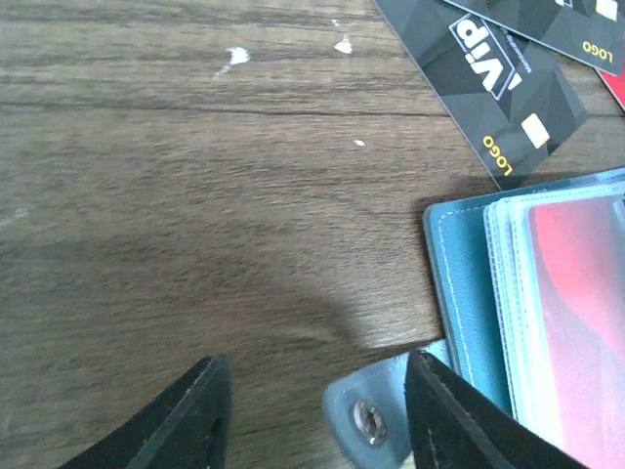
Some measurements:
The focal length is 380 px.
gripper lateral delta to the black VIP card @ x=504, y=90 (centimeters): right: 7
the black VIP card @ x=504, y=90 range from camera (centimeters): 13
Camera frame vertical offset sign from the gripper's centerline for the black VIP card @ x=504, y=90: up
